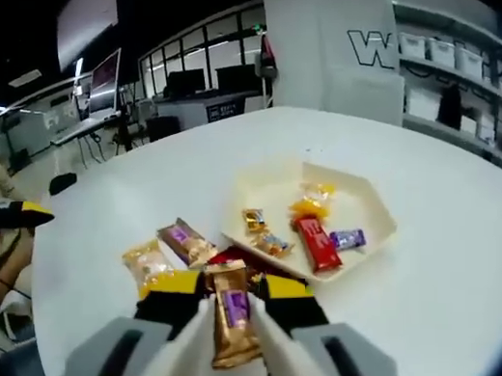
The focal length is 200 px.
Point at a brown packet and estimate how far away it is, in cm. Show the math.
Pixel: (182, 238)
Endpoints: (176, 253), (197, 232)
Apparent span = √((197 - 176)² + (253 - 232)²) = 30 px
Actual span ≈ 3.3 cm
Distance from the camera = focal length × actual span / apparent span = 200 × 3.3 / 30 = 22.0 cm
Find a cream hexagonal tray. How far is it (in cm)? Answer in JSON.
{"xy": [268, 185], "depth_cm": 30.6}
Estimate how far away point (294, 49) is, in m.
2.012
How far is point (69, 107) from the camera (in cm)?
421.6
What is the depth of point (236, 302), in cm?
9.6
